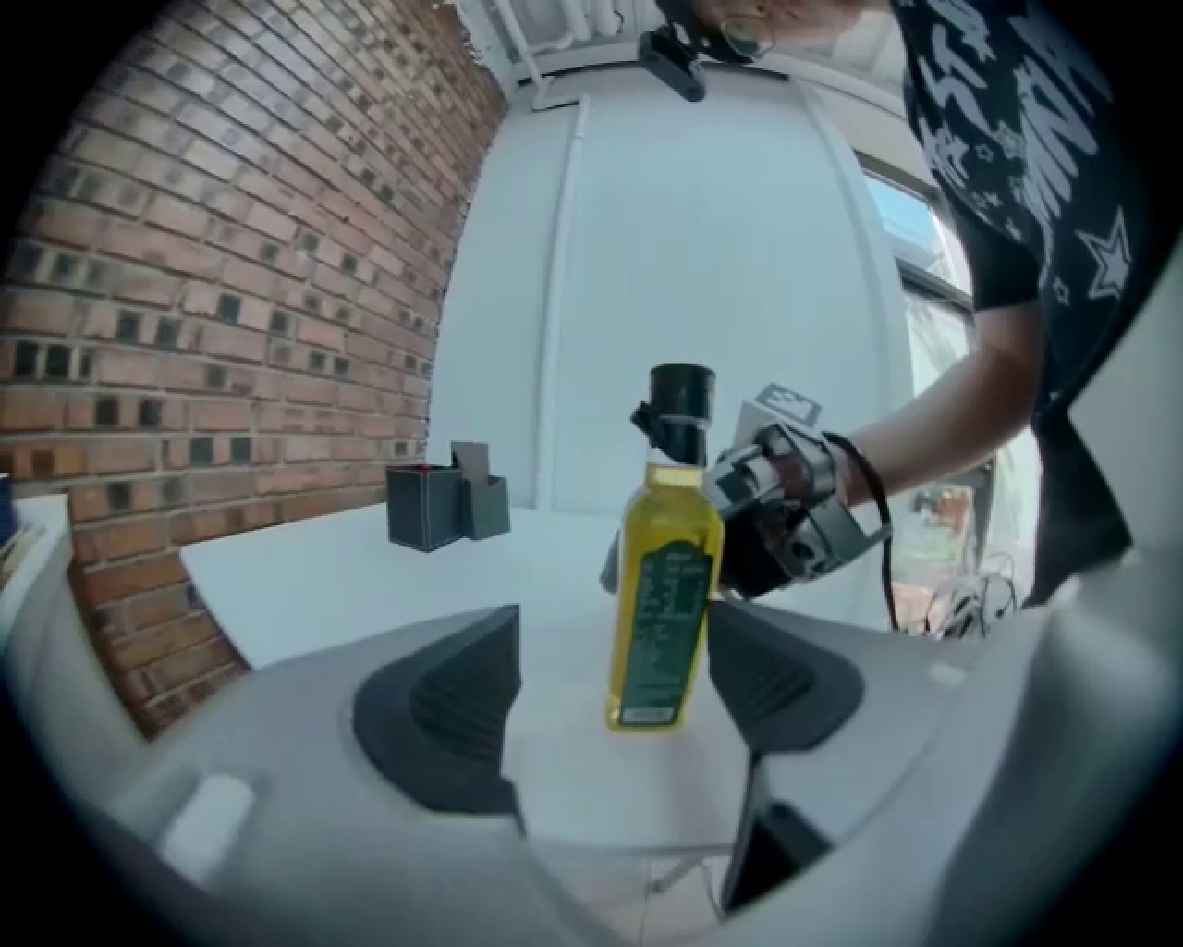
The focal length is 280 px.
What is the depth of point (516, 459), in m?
0.69
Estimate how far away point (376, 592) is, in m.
0.23
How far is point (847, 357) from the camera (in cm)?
55.2
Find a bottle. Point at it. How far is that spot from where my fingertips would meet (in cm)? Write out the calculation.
Where the fingertips would meet: pixel (622, 596), depth ≈ 11.0 cm
Bottle: pixel (671, 533), depth ≈ 11.5 cm
Ahead = object depth − fingertip depth = 11.5 − 11.0 = 0.5 cm
Right of the fingertips ≈ 2.1 cm
Down from the fingertips ≈ -2.6 cm
Distance = √(ahead² + right² + down²) = √(0.5² + 2.1² + (-2.6)²) = 3.4 cm
